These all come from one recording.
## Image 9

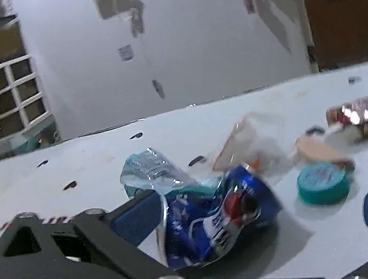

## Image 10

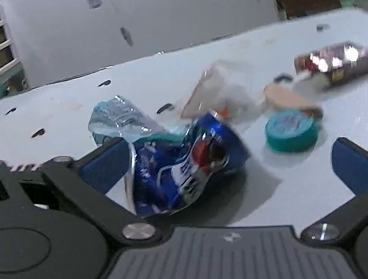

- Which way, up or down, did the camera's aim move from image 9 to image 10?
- Down
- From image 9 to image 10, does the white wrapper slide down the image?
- No
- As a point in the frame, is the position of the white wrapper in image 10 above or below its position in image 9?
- Above
